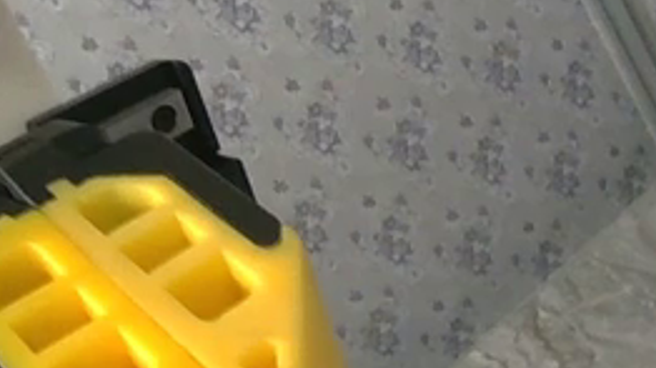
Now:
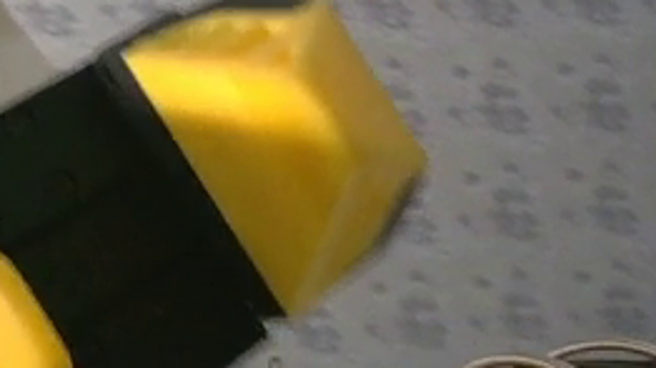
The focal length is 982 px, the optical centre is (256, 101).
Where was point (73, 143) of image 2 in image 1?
moved
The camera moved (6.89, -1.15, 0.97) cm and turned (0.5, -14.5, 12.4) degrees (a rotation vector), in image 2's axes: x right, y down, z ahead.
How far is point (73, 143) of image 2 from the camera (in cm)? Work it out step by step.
Match in image 1: it moved, so can't triangulate
Estimated depth ≈ 19.3 cm
